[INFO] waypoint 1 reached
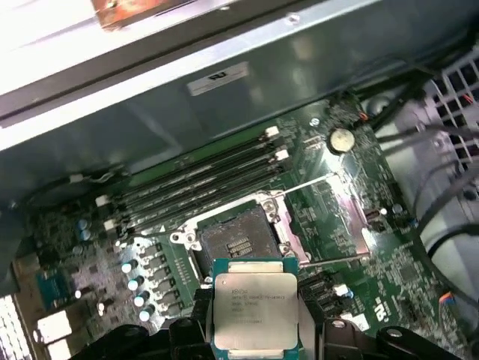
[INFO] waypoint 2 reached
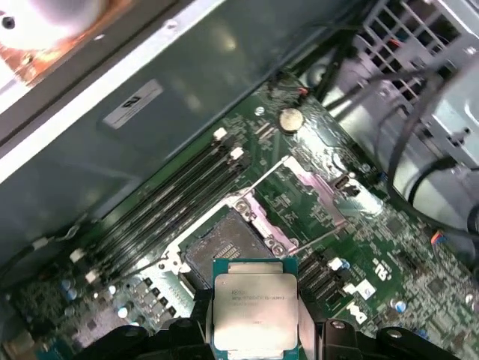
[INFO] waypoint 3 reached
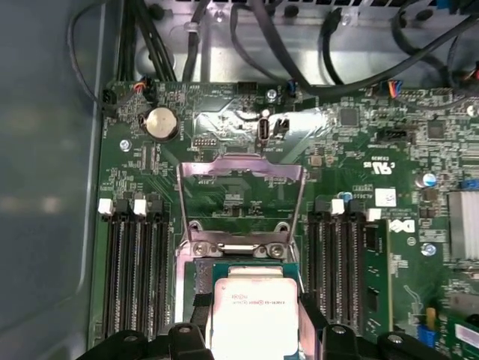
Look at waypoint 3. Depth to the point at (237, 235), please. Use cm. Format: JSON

{"value_cm": 18.5}

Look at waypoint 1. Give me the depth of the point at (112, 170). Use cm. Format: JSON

{"value_cm": 23.3}

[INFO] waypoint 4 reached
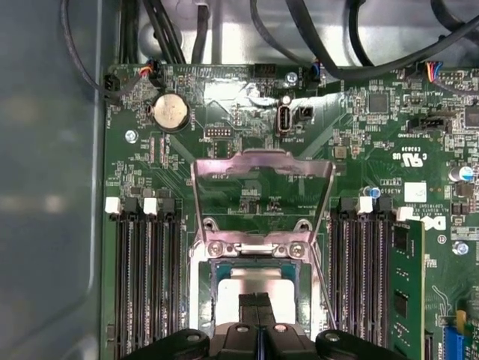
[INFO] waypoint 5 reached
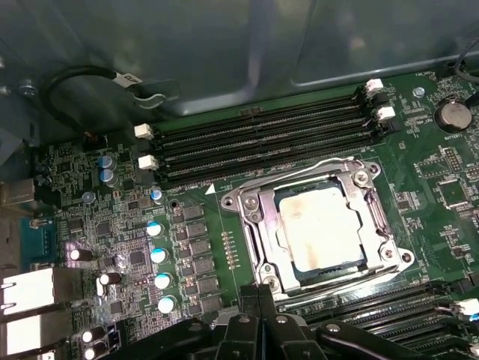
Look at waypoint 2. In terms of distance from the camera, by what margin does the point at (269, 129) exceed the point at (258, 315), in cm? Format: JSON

{"value_cm": 10.2}

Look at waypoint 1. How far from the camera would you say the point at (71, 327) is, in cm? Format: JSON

{"value_cm": 21.7}

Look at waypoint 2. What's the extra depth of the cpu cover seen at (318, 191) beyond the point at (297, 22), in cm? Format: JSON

{"value_cm": 4.6}

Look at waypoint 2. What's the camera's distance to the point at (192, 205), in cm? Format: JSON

{"value_cm": 24.3}

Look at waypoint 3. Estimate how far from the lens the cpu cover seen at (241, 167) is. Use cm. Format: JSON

{"value_cm": 18.5}

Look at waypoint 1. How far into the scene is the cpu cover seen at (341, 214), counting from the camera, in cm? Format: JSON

{"value_cm": 24.9}

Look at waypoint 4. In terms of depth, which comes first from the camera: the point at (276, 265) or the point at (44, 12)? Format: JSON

{"value": "point at (44, 12)"}

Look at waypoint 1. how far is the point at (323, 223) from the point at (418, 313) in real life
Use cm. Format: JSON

{"value_cm": 10.7}

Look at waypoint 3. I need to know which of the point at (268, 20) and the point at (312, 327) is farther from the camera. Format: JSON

{"value": "point at (268, 20)"}

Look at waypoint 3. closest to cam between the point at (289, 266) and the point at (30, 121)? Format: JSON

{"value": "point at (30, 121)"}

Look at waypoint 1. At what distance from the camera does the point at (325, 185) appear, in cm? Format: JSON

{"value_cm": 25.1}

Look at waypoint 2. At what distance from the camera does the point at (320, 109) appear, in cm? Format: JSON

{"value_cm": 25.3}

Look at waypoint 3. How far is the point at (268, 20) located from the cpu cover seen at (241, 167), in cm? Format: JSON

{"value_cm": 8.2}

